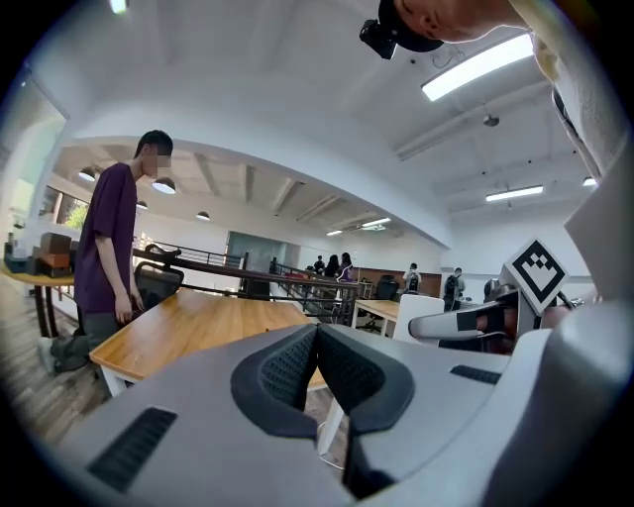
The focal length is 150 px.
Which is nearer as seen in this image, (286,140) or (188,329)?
(188,329)

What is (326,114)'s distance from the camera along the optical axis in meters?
1.919

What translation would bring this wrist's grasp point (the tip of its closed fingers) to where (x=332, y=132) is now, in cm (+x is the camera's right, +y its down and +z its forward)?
(22.8, -194.1, 186.2)

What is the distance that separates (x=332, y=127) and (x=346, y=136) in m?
0.272

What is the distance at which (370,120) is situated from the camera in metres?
2.115

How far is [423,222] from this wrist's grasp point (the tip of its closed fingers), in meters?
3.674

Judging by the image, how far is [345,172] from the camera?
201.9cm

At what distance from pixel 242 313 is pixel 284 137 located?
2.048 metres

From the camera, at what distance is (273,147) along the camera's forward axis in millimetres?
1573

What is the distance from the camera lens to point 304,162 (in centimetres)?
174.4

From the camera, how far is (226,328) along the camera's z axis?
27.15 inches

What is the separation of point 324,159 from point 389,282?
8.118 ft

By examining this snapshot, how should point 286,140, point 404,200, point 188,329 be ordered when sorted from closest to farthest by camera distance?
point 188,329
point 286,140
point 404,200

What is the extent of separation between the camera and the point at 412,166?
113.37 inches

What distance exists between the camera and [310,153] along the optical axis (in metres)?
1.791

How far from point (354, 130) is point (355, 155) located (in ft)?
1.901

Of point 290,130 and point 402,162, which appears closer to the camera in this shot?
point 290,130

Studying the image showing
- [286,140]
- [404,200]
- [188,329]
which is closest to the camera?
[188,329]

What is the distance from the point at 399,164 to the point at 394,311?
2.861 metres

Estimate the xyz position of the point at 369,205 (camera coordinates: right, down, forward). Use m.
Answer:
(0.848, -0.759, 2.281)

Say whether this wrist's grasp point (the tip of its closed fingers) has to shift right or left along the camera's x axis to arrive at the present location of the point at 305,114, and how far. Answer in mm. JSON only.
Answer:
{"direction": "left", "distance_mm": 182}

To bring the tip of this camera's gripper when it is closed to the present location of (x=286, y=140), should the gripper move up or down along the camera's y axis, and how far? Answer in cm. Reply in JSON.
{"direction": "up", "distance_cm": 150.7}

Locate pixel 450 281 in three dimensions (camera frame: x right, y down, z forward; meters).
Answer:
(3.631, 0.801, 3.270)

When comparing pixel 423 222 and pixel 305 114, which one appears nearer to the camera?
pixel 305 114

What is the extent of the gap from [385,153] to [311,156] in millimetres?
1712

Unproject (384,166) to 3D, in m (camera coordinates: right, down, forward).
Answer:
(1.261, -1.603, 2.440)

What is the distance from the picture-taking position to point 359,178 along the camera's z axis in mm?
2128
